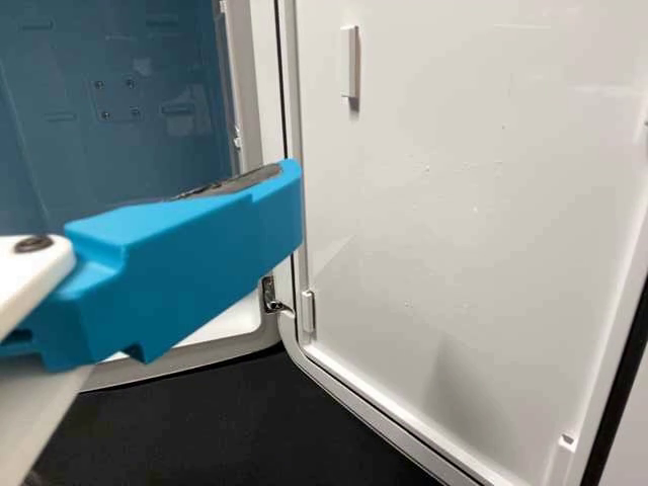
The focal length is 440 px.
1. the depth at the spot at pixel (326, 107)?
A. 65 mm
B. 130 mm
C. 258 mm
C
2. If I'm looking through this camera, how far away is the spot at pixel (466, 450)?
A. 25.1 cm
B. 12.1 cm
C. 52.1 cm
A
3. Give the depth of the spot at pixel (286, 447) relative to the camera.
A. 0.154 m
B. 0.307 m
B
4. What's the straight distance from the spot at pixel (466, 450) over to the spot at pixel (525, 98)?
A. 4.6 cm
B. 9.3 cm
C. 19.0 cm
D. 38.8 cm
C
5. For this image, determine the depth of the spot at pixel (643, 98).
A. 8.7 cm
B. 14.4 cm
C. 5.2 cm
B
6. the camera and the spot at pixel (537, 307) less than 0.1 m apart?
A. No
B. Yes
A
